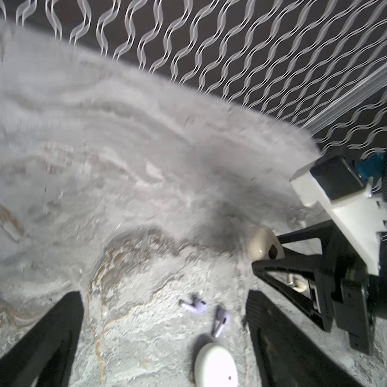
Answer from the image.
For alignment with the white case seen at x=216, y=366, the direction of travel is right.
